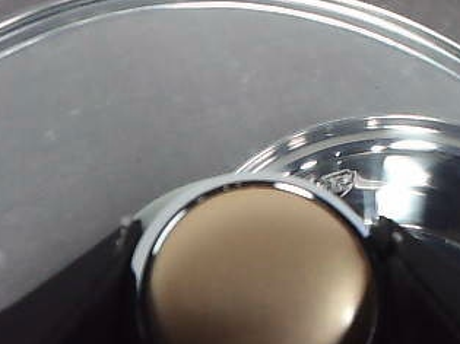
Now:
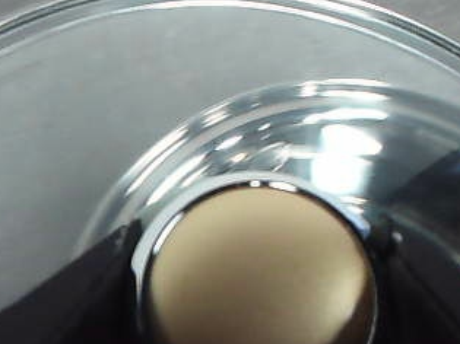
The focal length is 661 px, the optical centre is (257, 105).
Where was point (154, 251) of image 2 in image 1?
moved
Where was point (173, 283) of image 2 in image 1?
moved
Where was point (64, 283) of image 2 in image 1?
on the gripper
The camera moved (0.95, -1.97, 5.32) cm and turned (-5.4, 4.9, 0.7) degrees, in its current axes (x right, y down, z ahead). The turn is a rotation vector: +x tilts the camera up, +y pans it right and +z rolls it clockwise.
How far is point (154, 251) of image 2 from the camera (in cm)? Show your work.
Match in image 1: it moved, so can't triangulate
Depth by eye ≈ 11.3 cm
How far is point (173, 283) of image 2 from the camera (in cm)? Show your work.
Match in image 1: it moved, so can't triangulate
Depth by eye ≈ 10.9 cm
